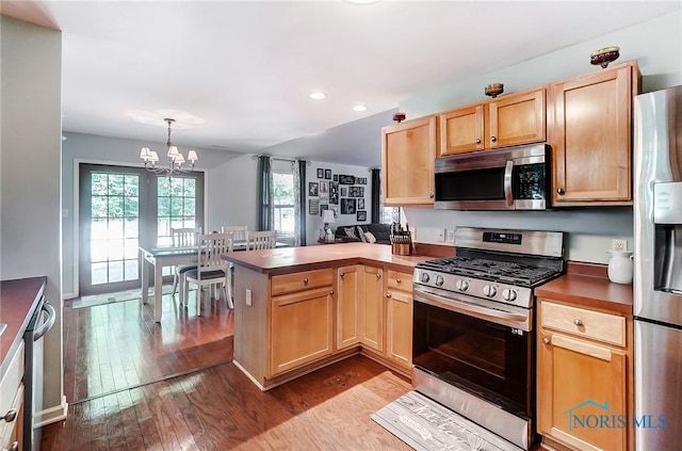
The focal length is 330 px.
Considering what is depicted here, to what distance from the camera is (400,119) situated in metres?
2.84

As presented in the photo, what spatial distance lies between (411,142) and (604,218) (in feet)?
4.57

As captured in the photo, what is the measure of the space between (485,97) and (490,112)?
1.36 feet

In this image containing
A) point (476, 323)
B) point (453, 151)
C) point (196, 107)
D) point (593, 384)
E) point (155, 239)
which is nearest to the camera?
point (593, 384)

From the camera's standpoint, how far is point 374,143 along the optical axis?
605 cm

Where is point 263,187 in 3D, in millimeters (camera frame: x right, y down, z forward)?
(-1483, -737, 6340)

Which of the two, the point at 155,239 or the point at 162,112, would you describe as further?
the point at 155,239

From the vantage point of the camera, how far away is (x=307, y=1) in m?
1.66

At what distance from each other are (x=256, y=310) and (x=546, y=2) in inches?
99.2

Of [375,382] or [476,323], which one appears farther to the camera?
[375,382]

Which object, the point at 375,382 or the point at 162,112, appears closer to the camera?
the point at 375,382

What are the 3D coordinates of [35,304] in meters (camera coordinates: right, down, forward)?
(-1.35, 0.35, 1.46)

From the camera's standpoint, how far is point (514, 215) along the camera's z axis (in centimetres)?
239

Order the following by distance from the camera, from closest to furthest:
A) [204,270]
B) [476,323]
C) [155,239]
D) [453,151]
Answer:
[476,323]
[453,151]
[204,270]
[155,239]

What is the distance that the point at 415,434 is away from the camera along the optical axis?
1.88m

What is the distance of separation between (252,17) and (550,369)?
95.7 inches

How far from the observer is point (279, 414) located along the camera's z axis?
6.81ft

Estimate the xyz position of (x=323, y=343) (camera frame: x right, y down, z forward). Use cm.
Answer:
(-14, 93, 259)

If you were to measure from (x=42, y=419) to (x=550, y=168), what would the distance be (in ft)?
10.9

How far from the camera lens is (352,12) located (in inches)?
68.5

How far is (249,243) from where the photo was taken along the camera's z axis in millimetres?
4391

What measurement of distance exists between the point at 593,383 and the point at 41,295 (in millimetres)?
2705

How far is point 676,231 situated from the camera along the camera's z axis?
141cm
